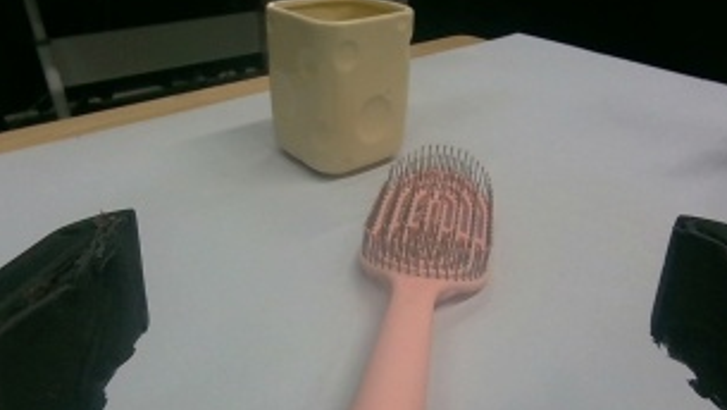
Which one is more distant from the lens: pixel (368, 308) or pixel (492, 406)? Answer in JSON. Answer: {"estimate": "pixel (368, 308)"}
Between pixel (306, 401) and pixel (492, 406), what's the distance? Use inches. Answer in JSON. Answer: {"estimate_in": 3.1}
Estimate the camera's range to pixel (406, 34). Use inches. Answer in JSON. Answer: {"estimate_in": 13.7}
